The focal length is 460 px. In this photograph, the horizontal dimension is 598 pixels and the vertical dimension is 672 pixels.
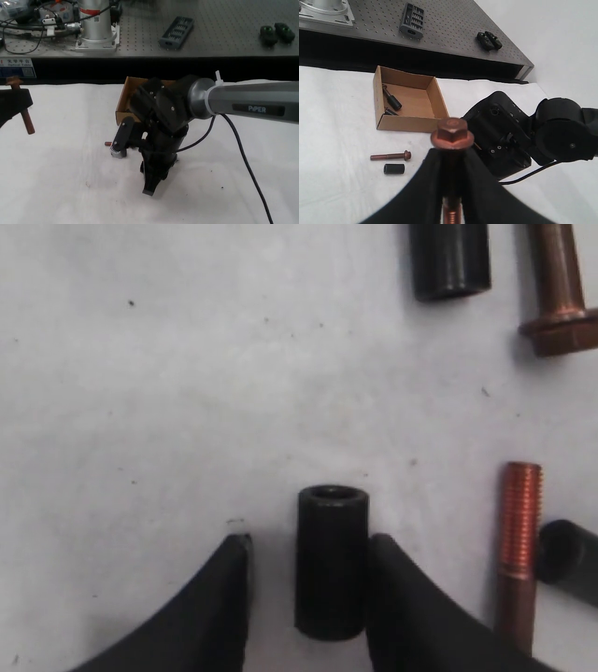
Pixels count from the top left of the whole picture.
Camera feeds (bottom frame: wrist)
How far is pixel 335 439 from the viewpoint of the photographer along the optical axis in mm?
126

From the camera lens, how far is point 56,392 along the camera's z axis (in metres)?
0.12

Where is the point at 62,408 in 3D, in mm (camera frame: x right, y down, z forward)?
(-60, -5, 116)

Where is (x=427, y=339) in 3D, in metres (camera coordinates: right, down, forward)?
(0.034, -0.024, 0.125)

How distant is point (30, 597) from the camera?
0.12 meters

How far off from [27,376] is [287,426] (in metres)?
0.07

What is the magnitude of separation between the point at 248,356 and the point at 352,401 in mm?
31

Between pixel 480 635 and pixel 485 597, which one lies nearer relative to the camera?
pixel 480 635

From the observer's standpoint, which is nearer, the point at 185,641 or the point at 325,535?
the point at 185,641

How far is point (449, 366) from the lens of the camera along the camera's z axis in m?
0.13

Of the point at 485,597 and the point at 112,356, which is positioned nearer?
the point at 112,356

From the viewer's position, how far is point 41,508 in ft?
0.39

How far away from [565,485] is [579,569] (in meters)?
0.03

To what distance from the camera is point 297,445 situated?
12.5 cm

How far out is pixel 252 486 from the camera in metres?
0.13

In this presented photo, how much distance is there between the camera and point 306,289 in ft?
0.39

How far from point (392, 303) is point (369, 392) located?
2.4cm

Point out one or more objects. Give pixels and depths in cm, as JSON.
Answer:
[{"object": "sleeve", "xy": [330, 598], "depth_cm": 10.3}]
